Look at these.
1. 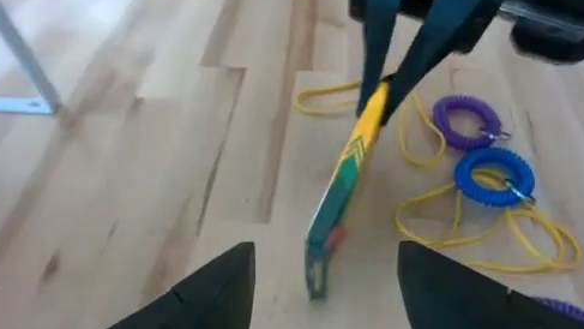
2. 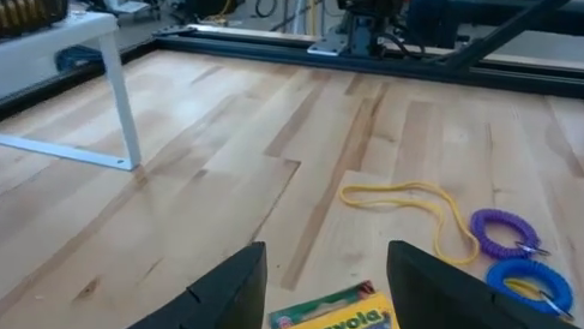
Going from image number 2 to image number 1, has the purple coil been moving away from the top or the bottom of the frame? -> the bottom
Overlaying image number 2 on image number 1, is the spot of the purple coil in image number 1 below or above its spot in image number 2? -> above
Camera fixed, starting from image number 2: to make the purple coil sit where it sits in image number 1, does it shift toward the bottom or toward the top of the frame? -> toward the top
